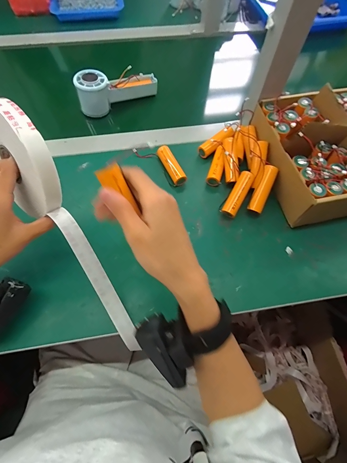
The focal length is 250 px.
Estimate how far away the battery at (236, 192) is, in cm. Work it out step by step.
Edge pixels: (250, 172), (226, 215)
Actual size ≈ 7.5 cm
Apparent size = √((250 − 226)² + (215 − 172)²) = 49 px
Distance = focal length × actual size ÷ apparent size = 250 × 7.5 ÷ 49 = 38.3 cm
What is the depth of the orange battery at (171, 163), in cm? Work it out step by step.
Edge pixels: (160, 146), (182, 184)
Actual size ≈ 7.4 cm
Apparent size = √((182 − 160)² + (184 − 146)²) = 44 px
Distance = focal length × actual size ÷ apparent size = 250 × 7.4 ÷ 44 = 42.0 cm
